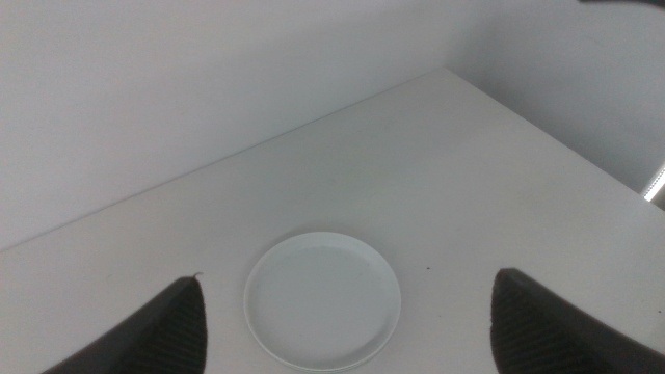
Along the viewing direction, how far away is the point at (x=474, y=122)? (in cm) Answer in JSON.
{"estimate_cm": 81.8}
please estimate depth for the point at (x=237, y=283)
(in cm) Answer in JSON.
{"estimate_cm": 59.7}
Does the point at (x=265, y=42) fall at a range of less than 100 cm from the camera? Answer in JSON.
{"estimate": true}
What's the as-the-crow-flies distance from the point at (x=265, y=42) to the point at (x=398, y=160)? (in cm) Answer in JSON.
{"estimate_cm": 27.1}
